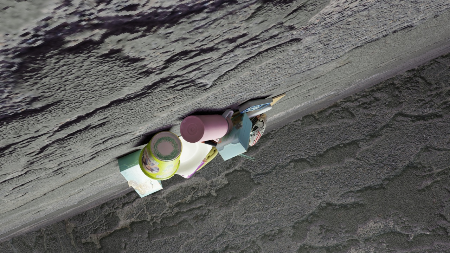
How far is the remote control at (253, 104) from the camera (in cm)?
94.3
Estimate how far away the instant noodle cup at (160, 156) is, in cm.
83.0
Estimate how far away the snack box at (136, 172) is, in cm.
97.9
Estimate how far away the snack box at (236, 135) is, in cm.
95.4
